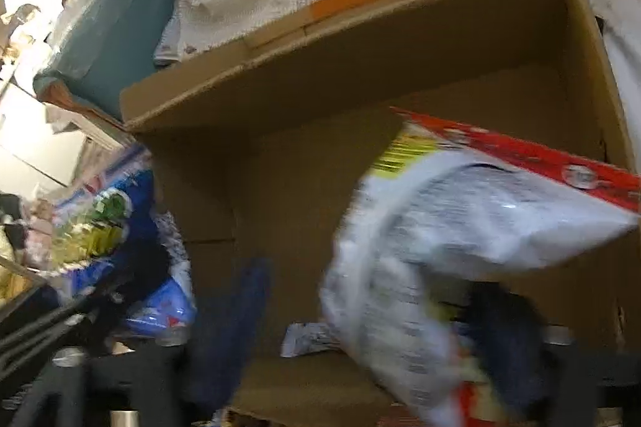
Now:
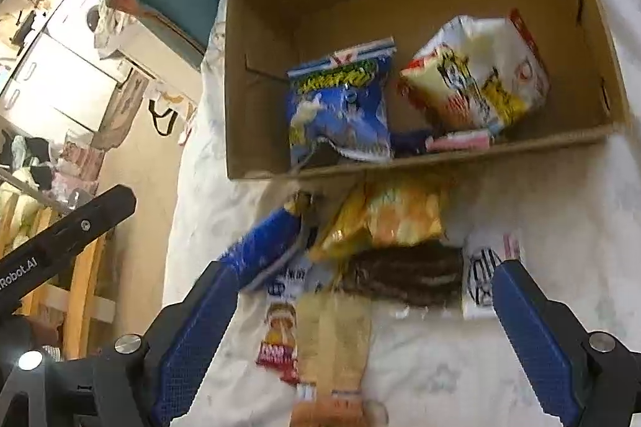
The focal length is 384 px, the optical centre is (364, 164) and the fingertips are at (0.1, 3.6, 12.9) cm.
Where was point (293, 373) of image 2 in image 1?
out of view
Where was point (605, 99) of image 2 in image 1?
[620, 320]
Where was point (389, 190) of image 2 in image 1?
out of view
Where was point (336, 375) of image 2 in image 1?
out of view
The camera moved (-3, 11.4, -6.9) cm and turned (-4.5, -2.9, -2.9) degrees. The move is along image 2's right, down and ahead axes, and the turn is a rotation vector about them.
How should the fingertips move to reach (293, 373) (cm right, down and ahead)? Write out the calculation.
In image 1: out of view, so can't triangulate
Depth by eye ≈ 26.3 cm
Right of the camera ≈ -5.5 cm
Down from the camera ≈ 16.3 cm
Offset = (right, down, depth) - fingertips = (-5.5, 16.3, 26.3) - (0.1, 3.6, 12.9) = (-5.6, 12.7, 13.4) cm
If I closed now, would that point be between the fingertips? no
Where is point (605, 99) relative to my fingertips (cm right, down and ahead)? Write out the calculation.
In image 1: (620, 320)
Lens distortion: too large to triangulate
Depth by eye ≈ 21.3 cm
Right of the camera ≈ 15.9 cm
Down from the camera ≈ -4.2 cm
Offset = (right, down, depth) - fingertips = (15.9, -4.2, 21.3) - (0.1, 3.6, 12.9) = (15.8, -7.8, 8.4) cm
If I closed now, would that point be between the fingertips? no
